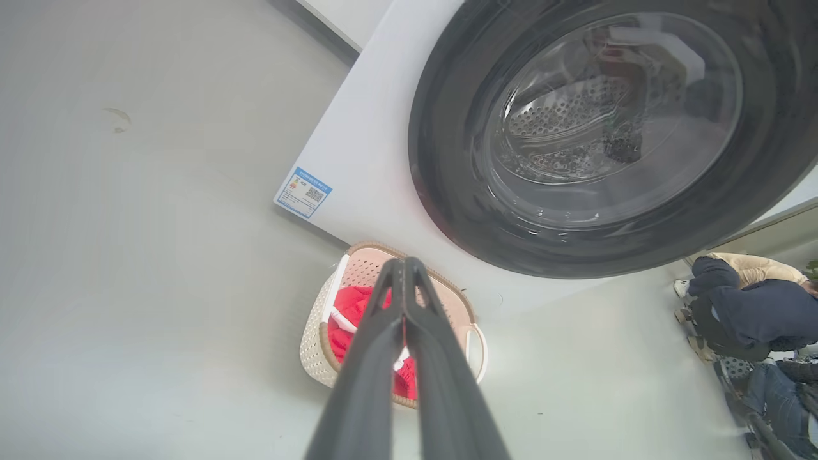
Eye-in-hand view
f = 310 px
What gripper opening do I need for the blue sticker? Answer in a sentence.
Side to side, the width of the blue sticker is about 6.7 cm.

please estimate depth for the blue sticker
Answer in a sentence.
The distance between the camera and the blue sticker comes out to 57.2 cm.

